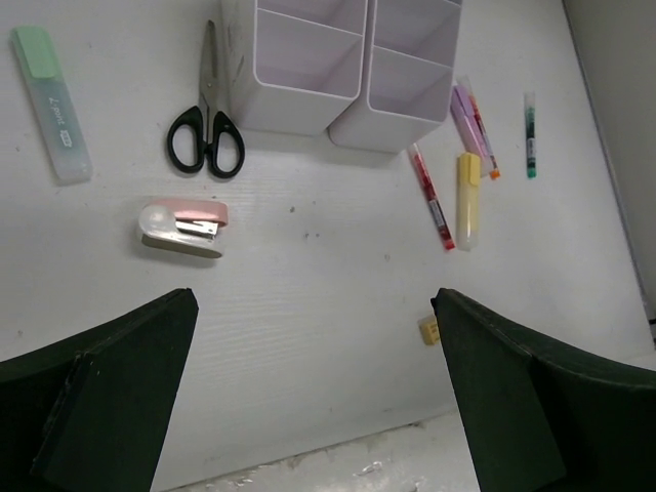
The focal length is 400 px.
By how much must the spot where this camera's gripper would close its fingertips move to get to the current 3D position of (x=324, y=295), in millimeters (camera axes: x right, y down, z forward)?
(0, 23, 214)

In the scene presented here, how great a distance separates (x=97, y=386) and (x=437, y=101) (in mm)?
389

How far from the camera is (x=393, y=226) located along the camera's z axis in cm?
41.7

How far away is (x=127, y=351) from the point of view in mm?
100

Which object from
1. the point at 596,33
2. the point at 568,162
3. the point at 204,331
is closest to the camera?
the point at 204,331

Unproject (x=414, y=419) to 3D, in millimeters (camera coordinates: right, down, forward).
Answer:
(79, 159, 378)

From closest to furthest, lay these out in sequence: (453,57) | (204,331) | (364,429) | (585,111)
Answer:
(204,331) → (364,429) → (453,57) → (585,111)

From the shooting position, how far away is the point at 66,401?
77 millimetres

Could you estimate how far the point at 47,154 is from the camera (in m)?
0.286

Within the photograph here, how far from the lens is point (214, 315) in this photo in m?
0.316

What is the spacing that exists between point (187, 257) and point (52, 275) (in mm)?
89

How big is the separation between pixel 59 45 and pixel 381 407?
15.72 inches

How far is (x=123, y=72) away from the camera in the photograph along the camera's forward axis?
1.064 ft

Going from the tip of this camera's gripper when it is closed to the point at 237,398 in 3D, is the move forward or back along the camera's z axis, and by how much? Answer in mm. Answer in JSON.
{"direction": "forward", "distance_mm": 160}

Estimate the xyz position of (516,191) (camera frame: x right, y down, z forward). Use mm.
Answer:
(244, -80, 526)

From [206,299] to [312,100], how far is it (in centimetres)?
18.4

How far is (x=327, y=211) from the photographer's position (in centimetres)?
38.5

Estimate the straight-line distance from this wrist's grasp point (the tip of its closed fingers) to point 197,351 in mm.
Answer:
191

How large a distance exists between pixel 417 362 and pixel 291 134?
253 millimetres

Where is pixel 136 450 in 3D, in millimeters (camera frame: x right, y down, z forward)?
(-51, 52, 105)

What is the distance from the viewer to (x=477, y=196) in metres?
0.471

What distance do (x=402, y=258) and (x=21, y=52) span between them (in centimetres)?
35.5

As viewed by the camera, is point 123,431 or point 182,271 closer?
point 123,431

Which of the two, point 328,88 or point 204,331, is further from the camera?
point 328,88

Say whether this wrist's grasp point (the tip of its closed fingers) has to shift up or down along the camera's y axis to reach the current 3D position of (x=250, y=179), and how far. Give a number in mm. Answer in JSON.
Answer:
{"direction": "up", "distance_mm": 80}

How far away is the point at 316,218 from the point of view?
1.238ft

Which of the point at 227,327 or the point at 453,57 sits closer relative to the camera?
the point at 227,327
